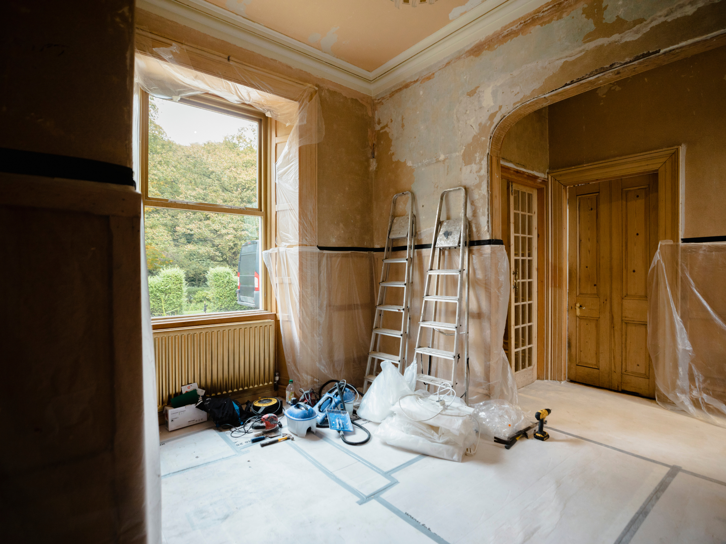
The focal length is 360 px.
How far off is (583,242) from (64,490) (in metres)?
4.43

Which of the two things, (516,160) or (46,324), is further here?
(516,160)

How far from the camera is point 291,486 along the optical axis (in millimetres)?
2118

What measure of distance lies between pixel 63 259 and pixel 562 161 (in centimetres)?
444

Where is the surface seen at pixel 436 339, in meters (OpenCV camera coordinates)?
(0.69, 0.63, 3.36)

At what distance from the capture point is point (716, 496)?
75.5 inches

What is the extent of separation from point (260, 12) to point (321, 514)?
3536mm

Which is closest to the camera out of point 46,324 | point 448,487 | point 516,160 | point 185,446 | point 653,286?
point 46,324

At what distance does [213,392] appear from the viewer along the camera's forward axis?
10.7ft

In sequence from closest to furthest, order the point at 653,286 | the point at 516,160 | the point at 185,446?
the point at 185,446 → the point at 653,286 → the point at 516,160

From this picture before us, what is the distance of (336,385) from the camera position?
10.7 feet

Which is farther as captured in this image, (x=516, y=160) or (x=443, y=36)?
(x=516, y=160)

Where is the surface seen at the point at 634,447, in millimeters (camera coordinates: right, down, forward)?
(1887, 1218, 2474)

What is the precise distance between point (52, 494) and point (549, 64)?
3294 millimetres

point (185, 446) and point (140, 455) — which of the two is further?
point (185, 446)

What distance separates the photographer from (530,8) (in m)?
2.64

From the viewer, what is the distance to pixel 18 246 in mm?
694

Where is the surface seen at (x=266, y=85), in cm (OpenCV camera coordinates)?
(-85, -165, 325)

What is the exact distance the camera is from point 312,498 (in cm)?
200

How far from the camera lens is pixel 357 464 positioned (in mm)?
2344

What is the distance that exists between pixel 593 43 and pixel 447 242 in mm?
1691

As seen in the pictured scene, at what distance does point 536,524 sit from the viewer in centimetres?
175

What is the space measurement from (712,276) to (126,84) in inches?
155
